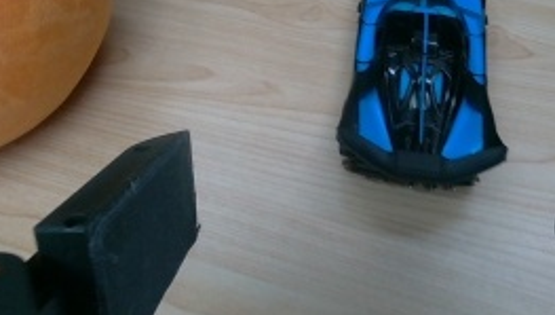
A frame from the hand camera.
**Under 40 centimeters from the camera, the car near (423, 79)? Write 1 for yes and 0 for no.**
1

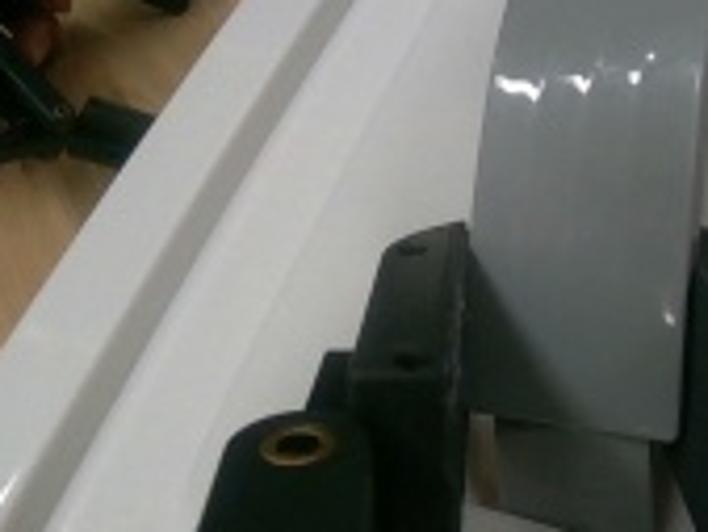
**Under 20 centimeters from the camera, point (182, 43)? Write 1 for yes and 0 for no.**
0

